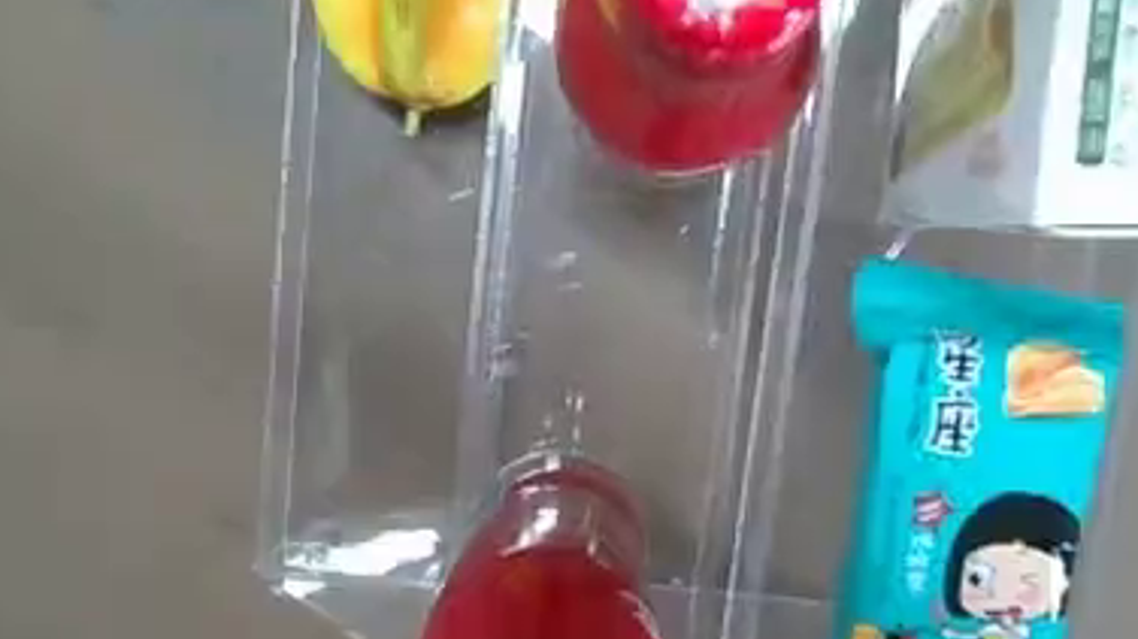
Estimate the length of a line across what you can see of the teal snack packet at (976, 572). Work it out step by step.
Real size ≈ 4.7 cm
Endpoints: (850, 553), (1071, 587)
Apparent size = sqrt((1071 - 850)^2 + (587 - 553)^2) = 224 px
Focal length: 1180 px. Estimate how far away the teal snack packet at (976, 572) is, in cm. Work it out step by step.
Depth = focal length * real size / apparent size = 1180 * 4.7 / 224 = 24.8 cm
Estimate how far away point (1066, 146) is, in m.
0.168
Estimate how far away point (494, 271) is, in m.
0.414
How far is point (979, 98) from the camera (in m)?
0.197
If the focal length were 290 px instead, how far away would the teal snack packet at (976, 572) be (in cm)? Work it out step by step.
Depth = focal length * real size / apparent size = 290 * 4.7 / 224 = 6.1 cm
